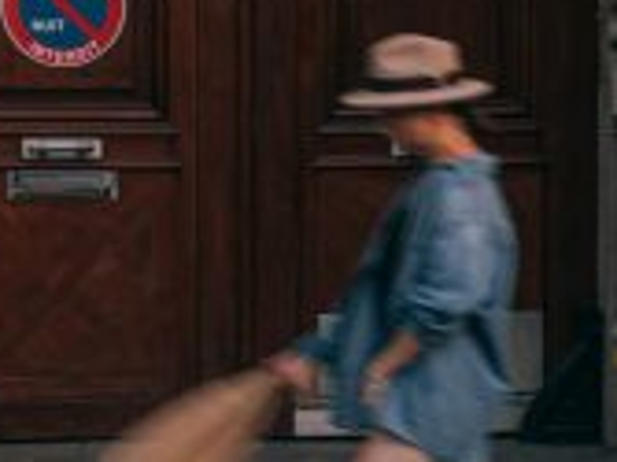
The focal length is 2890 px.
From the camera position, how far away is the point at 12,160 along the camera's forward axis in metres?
11.0

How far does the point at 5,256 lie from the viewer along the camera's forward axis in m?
11.0

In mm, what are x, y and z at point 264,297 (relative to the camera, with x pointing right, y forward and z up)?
(-172, 11166, -257)

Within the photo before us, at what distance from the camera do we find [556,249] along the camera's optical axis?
11.2 m

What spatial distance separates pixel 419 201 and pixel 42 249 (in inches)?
185

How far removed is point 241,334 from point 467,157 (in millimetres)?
4680

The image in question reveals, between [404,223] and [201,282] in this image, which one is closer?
[404,223]

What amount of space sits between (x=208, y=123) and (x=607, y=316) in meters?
1.68

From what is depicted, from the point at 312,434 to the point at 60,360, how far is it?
3.33ft

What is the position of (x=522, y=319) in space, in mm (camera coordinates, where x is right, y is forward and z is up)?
(826, 11214, -343)

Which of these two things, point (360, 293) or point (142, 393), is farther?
point (142, 393)

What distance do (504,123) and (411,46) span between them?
15.0ft

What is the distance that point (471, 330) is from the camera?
6.57m

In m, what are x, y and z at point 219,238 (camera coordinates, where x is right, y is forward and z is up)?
(-0.34, 11.12, -0.03)

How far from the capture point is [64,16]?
11.0 metres

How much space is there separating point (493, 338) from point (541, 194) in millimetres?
4645

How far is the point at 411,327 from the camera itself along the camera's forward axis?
6.47 meters

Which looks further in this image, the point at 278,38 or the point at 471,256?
the point at 278,38

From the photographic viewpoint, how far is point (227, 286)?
11144 mm

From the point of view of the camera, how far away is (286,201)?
11131 mm

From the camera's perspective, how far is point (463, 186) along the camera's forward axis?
255 inches
